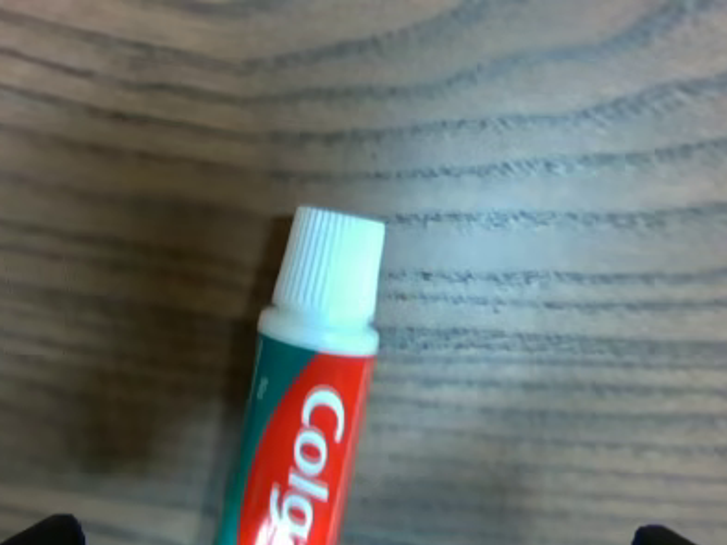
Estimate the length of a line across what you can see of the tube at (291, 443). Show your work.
Real span: about 1.9 cm
Endpoints: (242, 434), (351, 456)
Span in the image = sqrt((351 - 242)^2 + (456 - 434)^2) = 111 px
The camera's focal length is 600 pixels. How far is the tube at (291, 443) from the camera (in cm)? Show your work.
Distance from the camera = focal length * real span / span in the image = 600 * 1.9 / 111 = 10.3 cm
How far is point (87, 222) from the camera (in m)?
0.113
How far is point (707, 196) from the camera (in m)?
0.121
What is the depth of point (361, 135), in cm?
11.5
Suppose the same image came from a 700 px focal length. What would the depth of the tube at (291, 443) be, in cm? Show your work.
Distance from the camera = focal length * real span / span in the image = 700 * 1.9 / 111 = 12.0 cm
